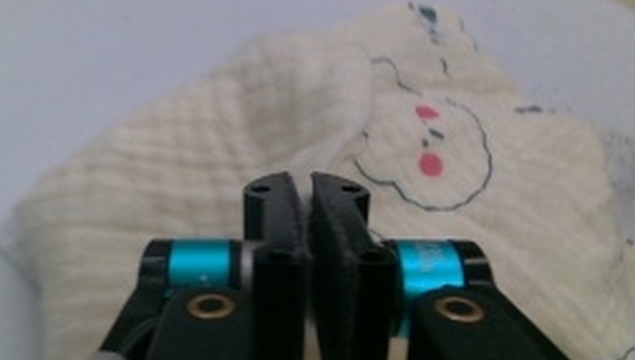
Question: Report the point-to-point distance between the cloth seen at 472,174 and the point at 608,232. Measure in centimeters. Answer in a sentence.
Answer: A straight line from the cloth seen at 472,174 to the point at 608,232 would be 4.2 cm long.

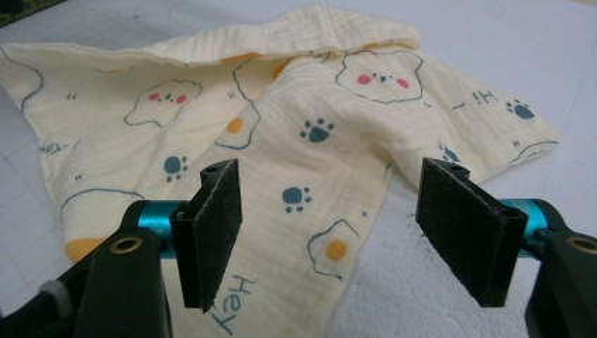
Question: Report the point-to-point distance between the cloth seen at 282,127 and the point at 549,123. Measure in centimeters. Answer in a sentence.
Answer: A straight line from the cloth seen at 282,127 to the point at 549,123 would be 16.5 cm long.

